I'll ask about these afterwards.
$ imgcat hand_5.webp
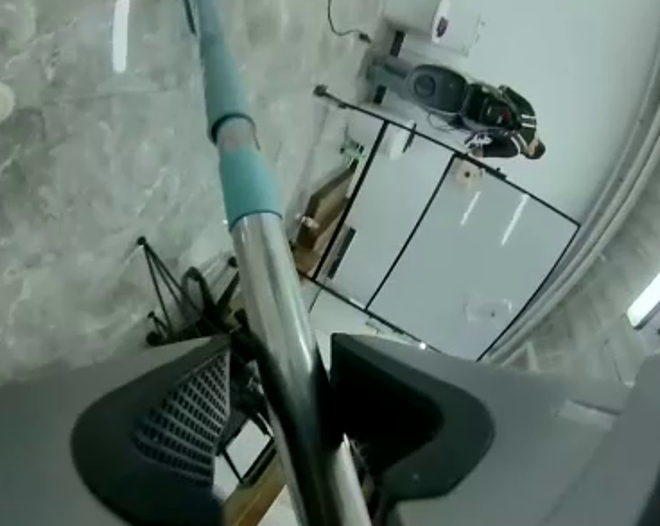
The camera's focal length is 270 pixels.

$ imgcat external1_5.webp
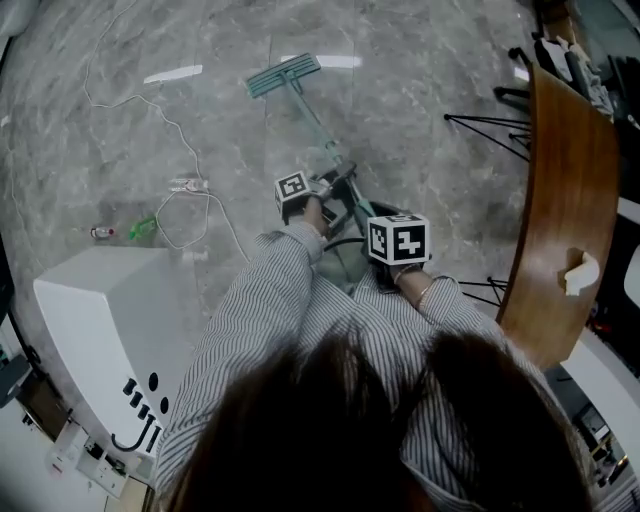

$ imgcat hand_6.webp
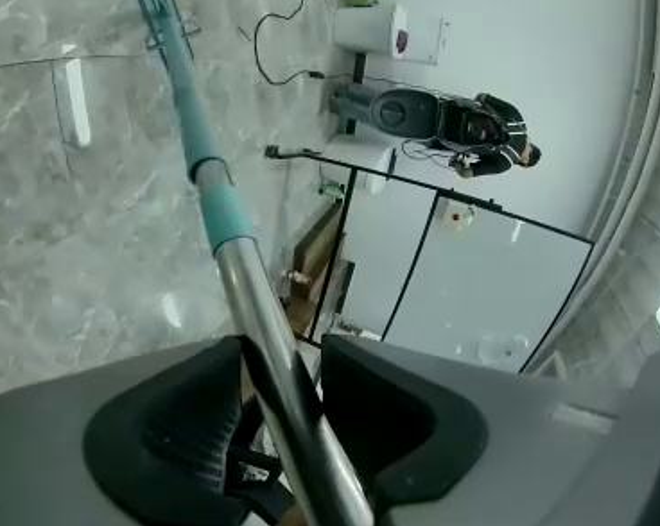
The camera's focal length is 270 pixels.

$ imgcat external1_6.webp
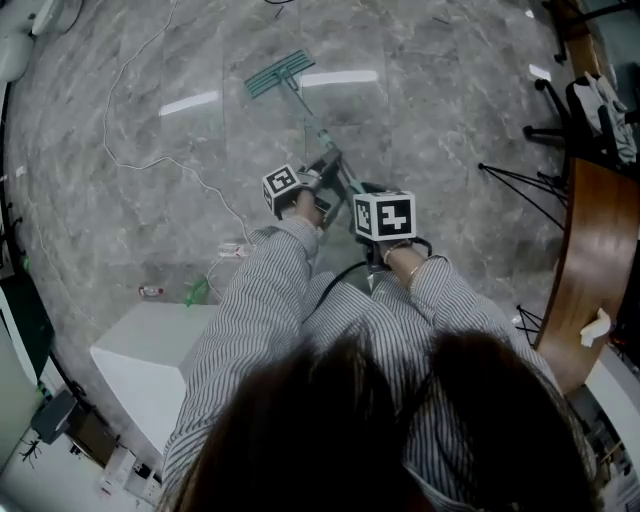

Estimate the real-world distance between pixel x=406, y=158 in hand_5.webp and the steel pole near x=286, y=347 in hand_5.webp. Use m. 2.90 m
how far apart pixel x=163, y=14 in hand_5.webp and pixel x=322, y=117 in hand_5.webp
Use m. 1.24 m
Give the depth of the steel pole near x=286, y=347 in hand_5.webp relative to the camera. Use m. 0.09 m
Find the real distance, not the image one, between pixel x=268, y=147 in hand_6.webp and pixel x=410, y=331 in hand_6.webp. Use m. 1.32 m
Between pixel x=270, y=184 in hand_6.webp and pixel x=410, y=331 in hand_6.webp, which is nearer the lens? pixel x=270, y=184 in hand_6.webp
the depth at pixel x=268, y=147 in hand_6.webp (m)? 1.18 m
